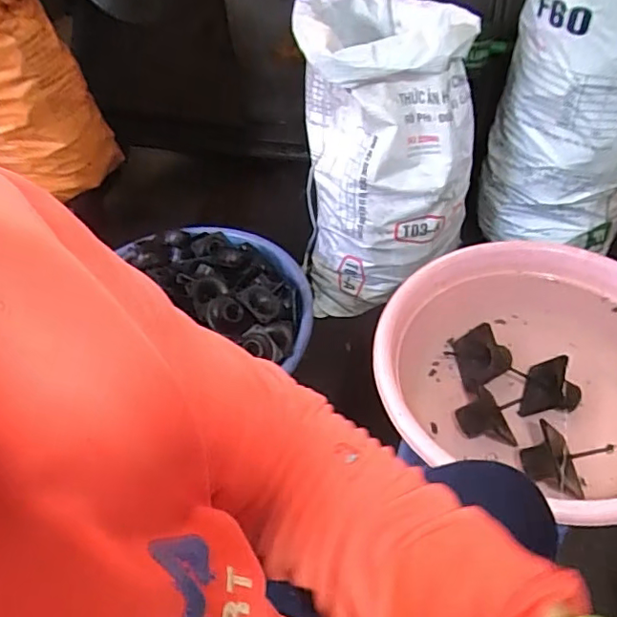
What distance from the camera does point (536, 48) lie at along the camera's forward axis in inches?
48.26

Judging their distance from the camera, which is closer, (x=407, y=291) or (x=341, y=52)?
(x=407, y=291)

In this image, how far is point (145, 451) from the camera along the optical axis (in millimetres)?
180

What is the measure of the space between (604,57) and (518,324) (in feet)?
2.292

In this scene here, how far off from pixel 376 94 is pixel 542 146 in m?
0.442

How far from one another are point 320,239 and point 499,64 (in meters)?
0.694

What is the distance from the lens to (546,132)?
130.4 cm

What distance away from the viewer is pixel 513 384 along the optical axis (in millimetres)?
807

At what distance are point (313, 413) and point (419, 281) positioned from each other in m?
0.557

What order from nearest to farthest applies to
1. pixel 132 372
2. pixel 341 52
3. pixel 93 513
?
1. pixel 93 513
2. pixel 132 372
3. pixel 341 52

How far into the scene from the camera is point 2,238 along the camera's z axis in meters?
0.169

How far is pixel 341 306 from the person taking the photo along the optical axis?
1.530 meters

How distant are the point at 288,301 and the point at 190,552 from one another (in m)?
1.093

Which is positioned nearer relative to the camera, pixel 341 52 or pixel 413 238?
pixel 341 52

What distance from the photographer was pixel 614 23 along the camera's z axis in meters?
1.113

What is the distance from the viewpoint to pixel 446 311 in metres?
0.867

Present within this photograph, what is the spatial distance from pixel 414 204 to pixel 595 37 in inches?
19.68

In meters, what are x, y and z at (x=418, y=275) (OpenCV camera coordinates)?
(0.170, -0.051, 0.848)

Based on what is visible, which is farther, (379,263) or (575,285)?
(379,263)

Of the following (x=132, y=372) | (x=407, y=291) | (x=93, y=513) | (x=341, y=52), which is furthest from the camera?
(x=341, y=52)

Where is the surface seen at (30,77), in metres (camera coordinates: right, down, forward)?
(-0.707, -0.586, 1.435)

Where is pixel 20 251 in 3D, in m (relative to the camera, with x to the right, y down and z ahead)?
(-0.088, -0.017, 0.171)

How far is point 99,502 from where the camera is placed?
0.164m
